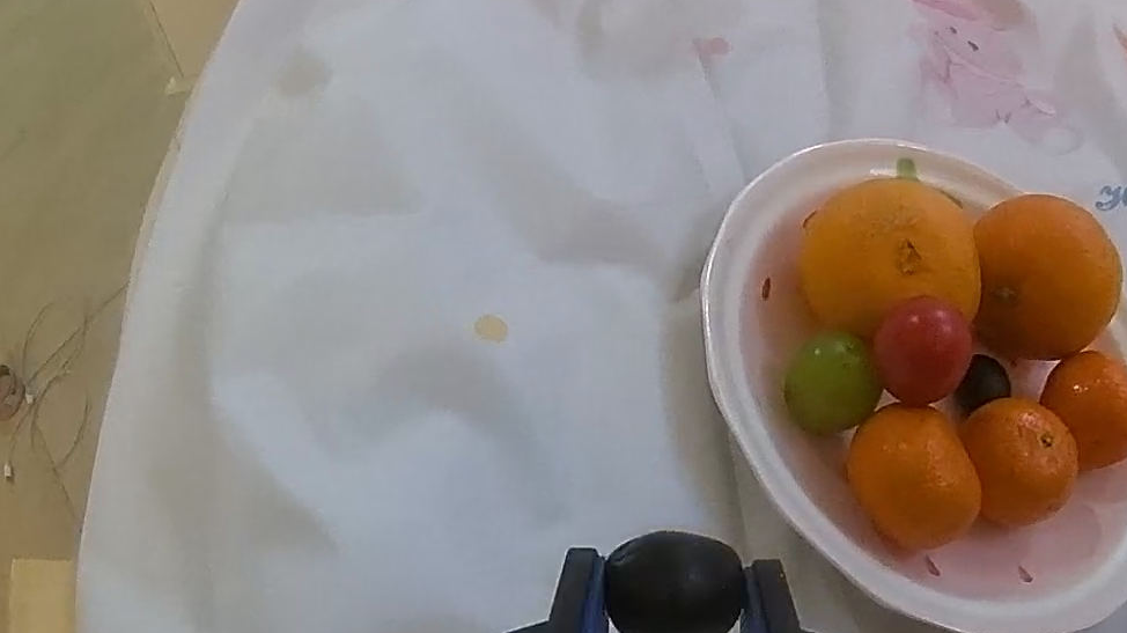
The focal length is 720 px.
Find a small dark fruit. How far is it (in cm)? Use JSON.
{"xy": [986, 382], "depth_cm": 23.7}
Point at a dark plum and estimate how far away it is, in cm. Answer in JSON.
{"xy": [676, 596], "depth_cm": 10.9}
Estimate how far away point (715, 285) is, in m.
0.220
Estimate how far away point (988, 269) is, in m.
0.232
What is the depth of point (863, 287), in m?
0.214
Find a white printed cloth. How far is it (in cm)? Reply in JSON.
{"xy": [494, 177], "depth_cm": 23.0}
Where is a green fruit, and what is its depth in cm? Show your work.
Pixel: (832, 382)
Edge pixels: (813, 336), (844, 430)
Size in pixels = √((844 - 813)² + (430 - 336)²) = 99 px
True size ≈ 3.0 cm
Distance = focal length · true size / size in pixels = 720 · 3.0 / 99 = 21.8 cm
